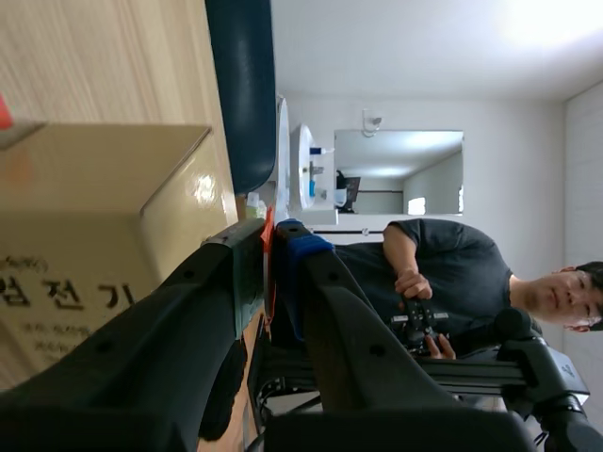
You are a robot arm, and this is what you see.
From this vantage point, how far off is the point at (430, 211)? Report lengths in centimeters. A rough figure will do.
Roughly 331cm.
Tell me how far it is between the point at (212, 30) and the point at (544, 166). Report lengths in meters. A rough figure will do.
Roughly 2.89m.
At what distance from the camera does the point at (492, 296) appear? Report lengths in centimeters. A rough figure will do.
Roughly 113cm.
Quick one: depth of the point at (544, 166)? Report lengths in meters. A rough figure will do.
Roughly 2.71m.
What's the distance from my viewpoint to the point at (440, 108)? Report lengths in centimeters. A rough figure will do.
Roughly 281cm.
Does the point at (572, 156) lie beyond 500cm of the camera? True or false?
False.
